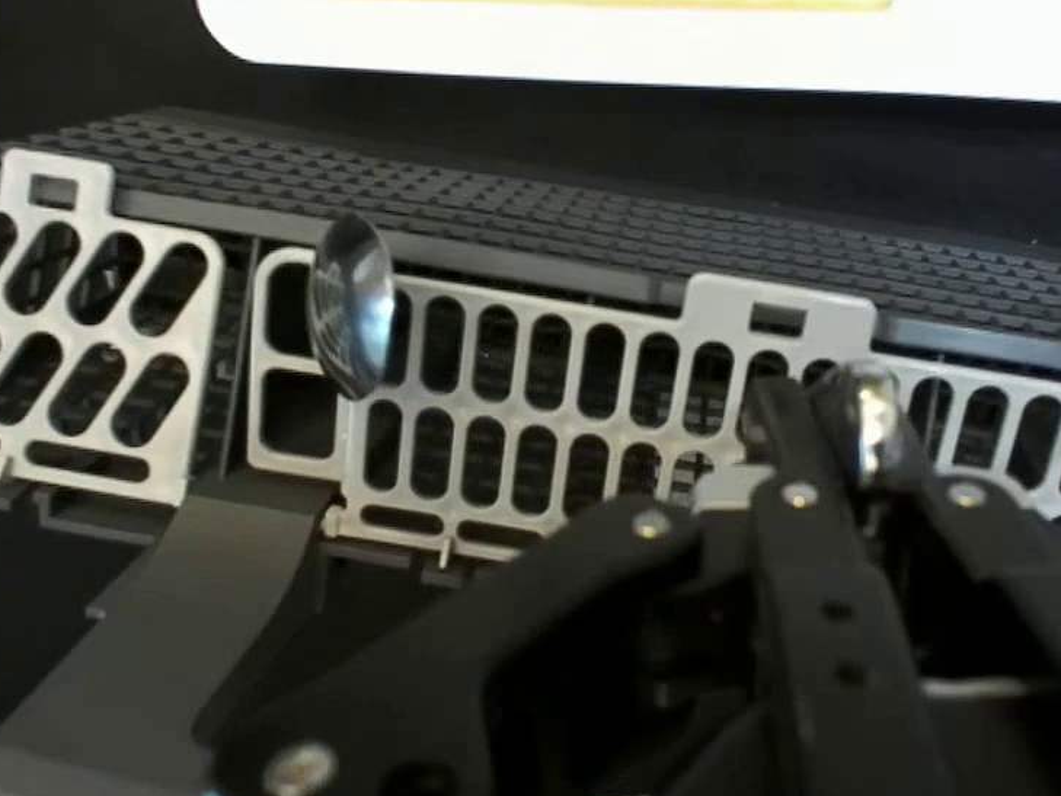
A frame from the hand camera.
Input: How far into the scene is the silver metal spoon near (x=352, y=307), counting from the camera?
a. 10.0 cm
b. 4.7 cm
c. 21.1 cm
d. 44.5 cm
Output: c
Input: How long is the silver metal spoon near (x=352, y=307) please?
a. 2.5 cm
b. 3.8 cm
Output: b
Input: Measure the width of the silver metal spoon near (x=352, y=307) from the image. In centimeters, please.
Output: 1.7 cm.
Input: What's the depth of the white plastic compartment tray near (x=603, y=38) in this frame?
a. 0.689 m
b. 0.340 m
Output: b
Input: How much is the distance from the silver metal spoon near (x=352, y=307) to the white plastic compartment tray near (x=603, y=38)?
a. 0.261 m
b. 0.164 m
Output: b
